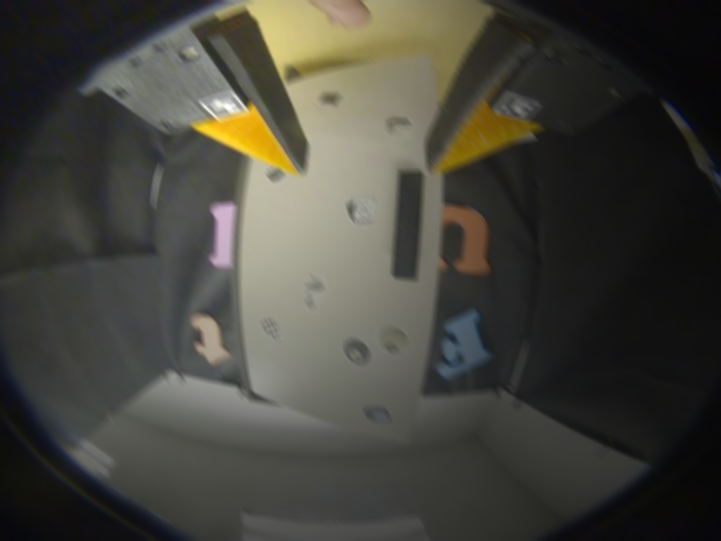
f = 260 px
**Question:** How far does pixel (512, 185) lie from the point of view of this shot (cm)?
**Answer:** ~95.7 centimetres

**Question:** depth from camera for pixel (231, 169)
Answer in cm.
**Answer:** ~96.9 centimetres

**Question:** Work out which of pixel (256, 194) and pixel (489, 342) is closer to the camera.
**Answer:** pixel (256, 194)

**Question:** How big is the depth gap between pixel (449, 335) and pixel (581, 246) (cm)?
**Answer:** ~34.2 centimetres

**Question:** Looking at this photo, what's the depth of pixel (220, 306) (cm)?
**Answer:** ~107.8 centimetres

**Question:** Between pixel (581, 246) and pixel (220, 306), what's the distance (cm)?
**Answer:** ~163.5 centimetres

